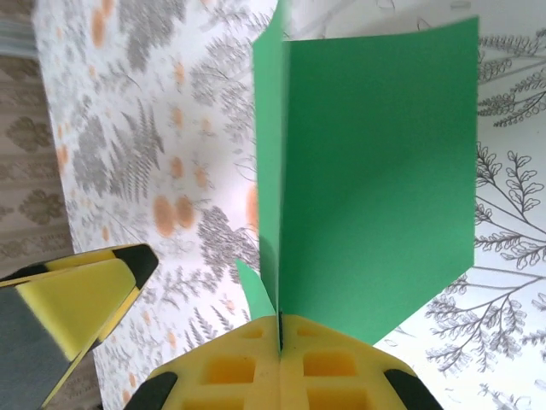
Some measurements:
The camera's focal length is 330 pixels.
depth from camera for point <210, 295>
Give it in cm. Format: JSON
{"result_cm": 28.2}
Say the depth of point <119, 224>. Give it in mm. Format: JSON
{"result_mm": 407}
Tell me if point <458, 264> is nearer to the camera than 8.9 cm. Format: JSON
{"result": false}
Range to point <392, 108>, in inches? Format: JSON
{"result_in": 5.6}
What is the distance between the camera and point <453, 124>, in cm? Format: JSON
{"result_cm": 13.4}
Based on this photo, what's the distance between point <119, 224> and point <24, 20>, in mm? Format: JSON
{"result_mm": 477}
